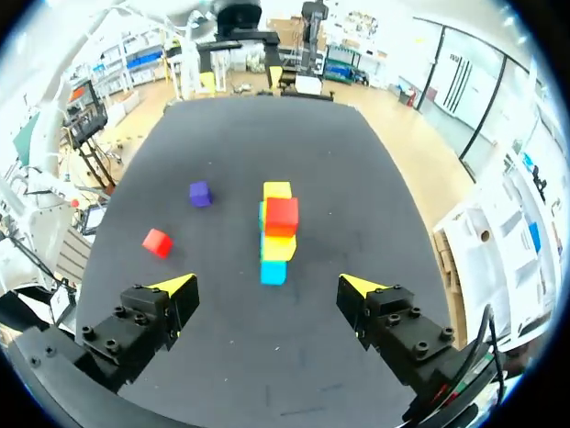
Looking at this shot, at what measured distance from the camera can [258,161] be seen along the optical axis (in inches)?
15.25

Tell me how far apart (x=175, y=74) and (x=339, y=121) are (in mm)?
2191

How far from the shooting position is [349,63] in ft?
10.08

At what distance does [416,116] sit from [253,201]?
162.39 inches

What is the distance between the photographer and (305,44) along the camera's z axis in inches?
66.94

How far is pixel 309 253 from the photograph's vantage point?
0.943ft

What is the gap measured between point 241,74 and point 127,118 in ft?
7.16

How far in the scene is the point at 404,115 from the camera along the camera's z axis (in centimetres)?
268.0

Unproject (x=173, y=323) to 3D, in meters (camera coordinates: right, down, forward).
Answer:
(-0.049, 0.050, 0.066)

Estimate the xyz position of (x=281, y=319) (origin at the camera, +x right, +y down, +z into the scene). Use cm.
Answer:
(-0.3, 13.8, 22.8)

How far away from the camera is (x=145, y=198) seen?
30.5 cm

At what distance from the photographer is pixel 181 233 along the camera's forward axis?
27.8 centimetres

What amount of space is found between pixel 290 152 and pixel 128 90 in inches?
188.57

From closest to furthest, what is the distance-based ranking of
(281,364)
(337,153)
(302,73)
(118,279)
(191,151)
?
1. (281,364)
2. (118,279)
3. (191,151)
4. (337,153)
5. (302,73)

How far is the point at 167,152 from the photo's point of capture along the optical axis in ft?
1.25

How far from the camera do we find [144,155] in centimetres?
37.1

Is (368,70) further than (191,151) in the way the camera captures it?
Yes

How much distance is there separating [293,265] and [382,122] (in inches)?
109.01

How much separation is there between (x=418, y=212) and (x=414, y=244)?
9.1 centimetres

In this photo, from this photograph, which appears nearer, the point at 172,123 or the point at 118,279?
the point at 118,279

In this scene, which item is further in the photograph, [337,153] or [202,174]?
[337,153]

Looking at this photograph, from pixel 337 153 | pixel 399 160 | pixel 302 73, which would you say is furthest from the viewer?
pixel 302 73

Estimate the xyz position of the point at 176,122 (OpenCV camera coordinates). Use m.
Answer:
(-0.313, -0.267, 0.457)
